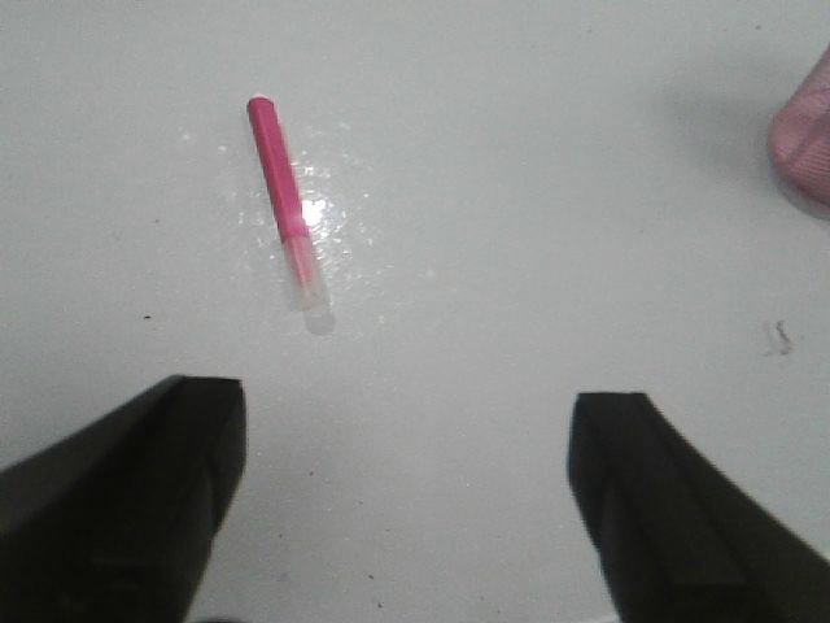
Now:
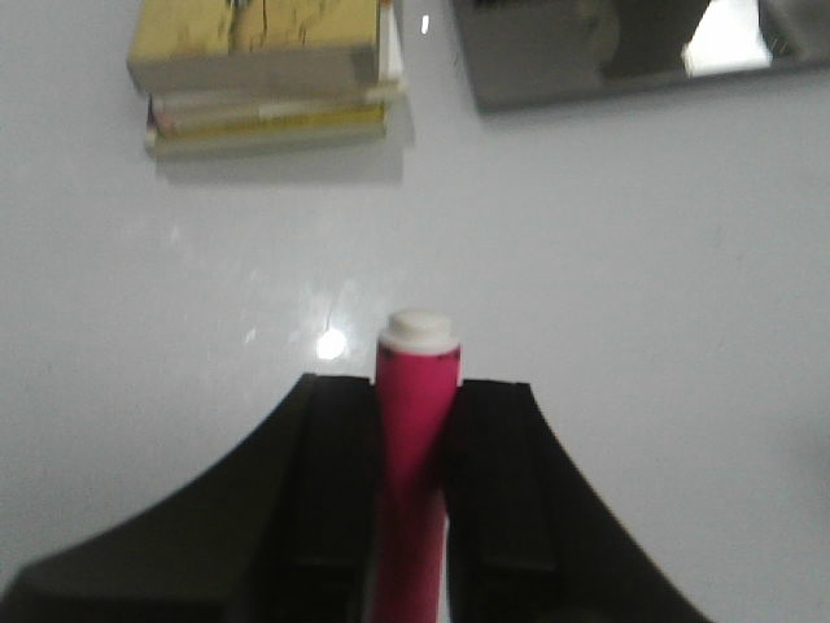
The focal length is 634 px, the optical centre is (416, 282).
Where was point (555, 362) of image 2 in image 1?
[453, 61]
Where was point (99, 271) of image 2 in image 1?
[41, 26]
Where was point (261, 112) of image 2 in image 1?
out of view
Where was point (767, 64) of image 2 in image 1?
out of view
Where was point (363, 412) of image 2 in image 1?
on the gripper
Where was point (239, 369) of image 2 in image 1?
[175, 91]
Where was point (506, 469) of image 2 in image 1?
on the gripper
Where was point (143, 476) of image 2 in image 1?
[103, 177]
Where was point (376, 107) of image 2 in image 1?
out of view
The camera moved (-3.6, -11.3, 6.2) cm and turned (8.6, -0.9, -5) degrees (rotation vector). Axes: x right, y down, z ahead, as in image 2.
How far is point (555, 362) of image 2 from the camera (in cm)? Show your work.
In image 1: (453, 61)
Lens distortion: small
With the camera's turn undone = (453, 61) rotated by (-8.6, 0.9, 5) degrees = (476, 167)
Disparity in y = 167 - 362 = -195 px
Pixels from centre = 167 - 282 = -115 px
Depth = (focal length · move down - pixels from centre · move ahead) / disparity = (634 · (-11.3) - (-115) · 6.2) / (-195) = (-7164.2 - (-713)) / (-195) = -6451.2 / (-195) = 33.1 cm
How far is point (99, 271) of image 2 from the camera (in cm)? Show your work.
In image 1: (41, 26)
Lens distortion: small
With the camera's turn undone = (41, 26) rotated by (-8.6, 0.9, 5) degrees = (91, 104)
Disparity in y = 104 - 271 = -167 px
Pixels from centre = 104 - 282 = -178 px
Depth = (focal length · move down - pixels from centre · move ahead) / disparity = (634 · (-11.3) - (-178) · 6.2) / (-167) = (-7164.2 - (-1103.6)) / (-167) = -6060.6 / (-167) = 36.3 cm
